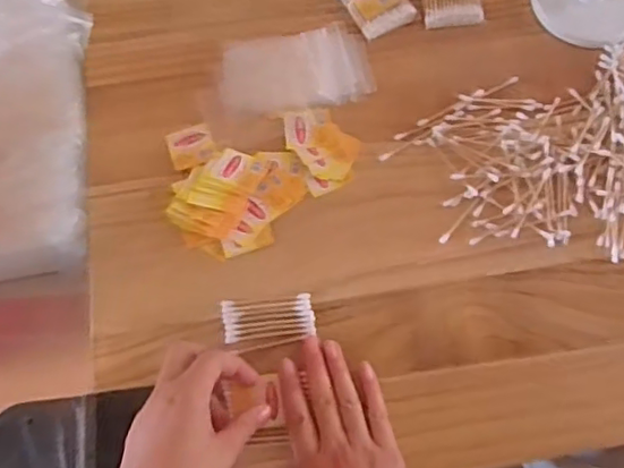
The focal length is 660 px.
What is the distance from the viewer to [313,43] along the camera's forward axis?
24.55 inches

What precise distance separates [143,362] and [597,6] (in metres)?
0.543

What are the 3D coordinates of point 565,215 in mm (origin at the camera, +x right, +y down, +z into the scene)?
(228, -16, 567)

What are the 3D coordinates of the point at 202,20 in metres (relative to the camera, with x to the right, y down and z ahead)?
(-0.105, -0.212, 0.658)

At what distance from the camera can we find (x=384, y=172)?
0.594 meters

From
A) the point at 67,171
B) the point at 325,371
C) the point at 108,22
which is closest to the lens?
the point at 325,371

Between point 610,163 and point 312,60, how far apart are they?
0.963ft

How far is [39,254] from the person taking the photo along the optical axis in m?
0.577

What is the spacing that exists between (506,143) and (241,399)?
1.041ft

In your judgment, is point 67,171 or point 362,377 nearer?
point 362,377

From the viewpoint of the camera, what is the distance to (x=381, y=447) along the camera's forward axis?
509 mm

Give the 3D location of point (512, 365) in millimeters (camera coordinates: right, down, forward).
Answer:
(167, 107, 534)

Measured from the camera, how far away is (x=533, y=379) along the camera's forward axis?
0.536 m

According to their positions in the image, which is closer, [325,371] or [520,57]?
[325,371]

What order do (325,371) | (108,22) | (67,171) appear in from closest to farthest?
(325,371) → (67,171) → (108,22)

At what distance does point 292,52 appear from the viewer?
623mm

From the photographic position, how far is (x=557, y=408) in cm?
53.9

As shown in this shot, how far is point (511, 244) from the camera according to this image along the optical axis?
0.561 m

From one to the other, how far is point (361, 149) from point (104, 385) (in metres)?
0.291

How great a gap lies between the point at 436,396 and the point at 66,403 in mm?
289

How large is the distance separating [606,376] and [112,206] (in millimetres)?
443

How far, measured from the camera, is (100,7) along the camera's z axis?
66.1 cm
